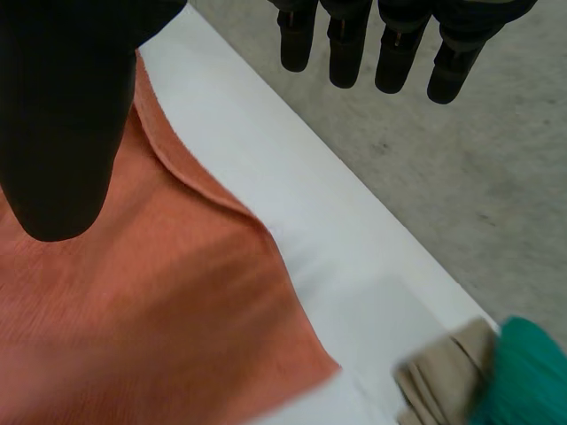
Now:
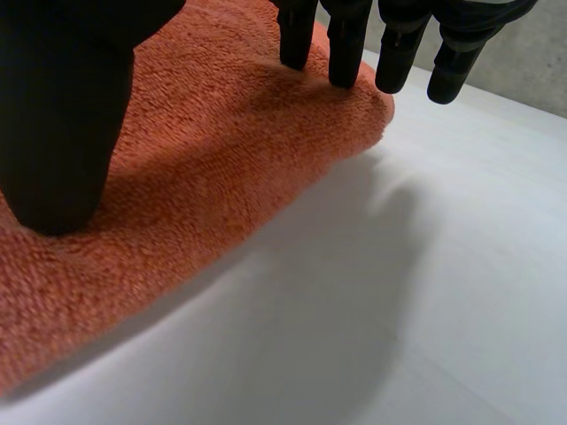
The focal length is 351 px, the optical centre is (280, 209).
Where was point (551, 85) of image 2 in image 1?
[336, 130]
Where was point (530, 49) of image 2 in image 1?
[331, 99]
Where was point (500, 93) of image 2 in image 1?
[309, 123]
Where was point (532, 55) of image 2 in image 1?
[332, 104]
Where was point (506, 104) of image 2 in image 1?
[299, 132]
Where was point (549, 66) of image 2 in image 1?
[338, 117]
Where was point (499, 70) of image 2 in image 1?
[311, 106]
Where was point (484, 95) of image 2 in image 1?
[291, 119]
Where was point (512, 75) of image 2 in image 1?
[318, 113]
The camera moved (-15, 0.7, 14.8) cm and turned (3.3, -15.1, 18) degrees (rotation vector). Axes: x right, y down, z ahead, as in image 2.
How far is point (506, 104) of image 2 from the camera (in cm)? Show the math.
In image 1: (299, 132)
Lens distortion: small
Without the rotation = (299, 132) rotated by (-3.3, 15.1, -18) degrees = (370, 133)
Disparity in x = 370 - 506 = -136 px
Pixels from centre = 370 - 280 = 90 px
Depth = (focal length * move right - pixels from centre * move ahead) / disparity = (351 * (-15) - 90 * 14.8) / (-136) = (-5265 - 1332) / (-136) = -6597 / (-136) = 48.5 cm
